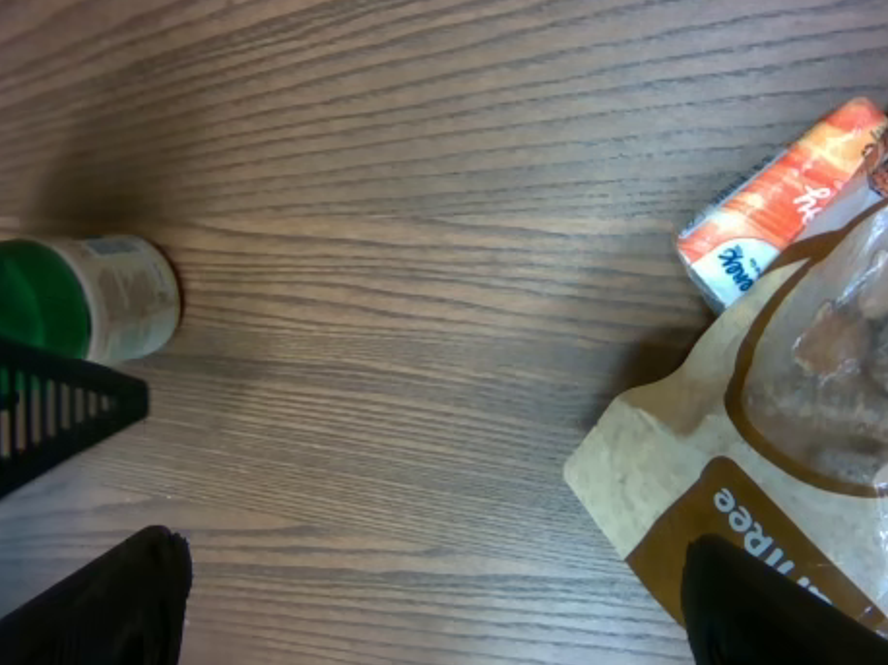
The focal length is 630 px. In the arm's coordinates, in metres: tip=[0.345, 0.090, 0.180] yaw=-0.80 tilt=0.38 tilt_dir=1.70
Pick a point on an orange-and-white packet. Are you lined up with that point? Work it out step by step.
Orange-and-white packet: pixel (745, 229)
Spot straight below the gripper: (584, 328)
Gap right in the picture ≈ 0.057 m
Gap up in the picture ≈ 0.043 m
Picture right, in the arm's axes = (cos(yaw), sin(yaw)) = (cos(-0.80), sin(-0.80)) = (0.697, -0.717)
Picture up, in the arm's axes = (-sin(yaw), cos(yaw)) = (0.717, 0.697)
Move = gap right * picture right + gap up * picture up = 0.057 * (0.697, -0.717) + 0.043 * (0.717, 0.697) = (0.071, -0.011) m
New position = tip + move = (0.345, 0.090) + (0.071, -0.011) = (0.416, 0.079) m
Distance to move = sqrt(0.071^2 + (-0.011)^2) = 0.072 m
Lined up (within 0.02 m)? 0.072 >= 0.02, so no
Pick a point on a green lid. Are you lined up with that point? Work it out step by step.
Green lid: pixel (8, 289)
Spot straight below the gripper: (584, 328)
Gap right in the picture ≈ -0.222 m
Gap up in the picture ≈ 0.019 m
Picture right, in the arm's axes = (cos(yaw), sin(yaw)) = (cos(-0.80), sin(-0.80)) = (0.697, -0.717)
Picture up, in the arm's axes = (-sin(yaw), cos(yaw)) = (0.717, 0.697)
Move = gap right * picture right + gap up * picture up = -0.222 * (0.697, -0.717) + 0.019 * (0.717, 0.697) = (-0.141, 0.172) m
New position = tip + move = (0.345, 0.090) + (-0.141, 0.172) = (0.204, 0.262) m
Distance to move = sqrt((-0.141)^2 + 0.172^2) = 0.222 m
Lined up (within 0.02 m)? 0.222 >= 0.02, so no
